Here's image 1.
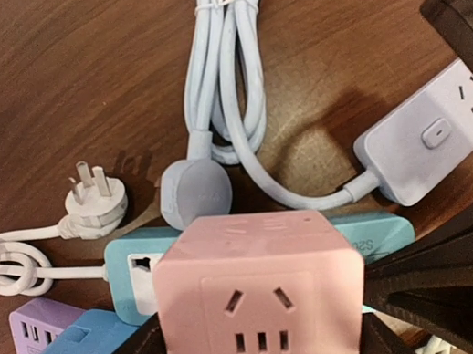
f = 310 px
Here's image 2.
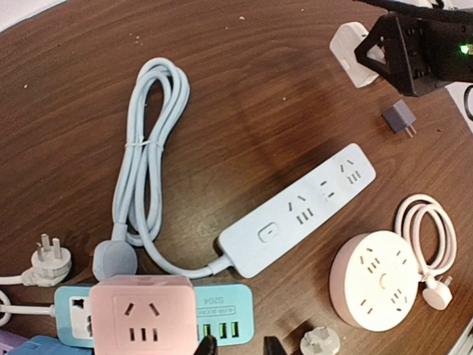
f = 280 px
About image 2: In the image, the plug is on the right.
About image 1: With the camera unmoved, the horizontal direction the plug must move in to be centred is right.
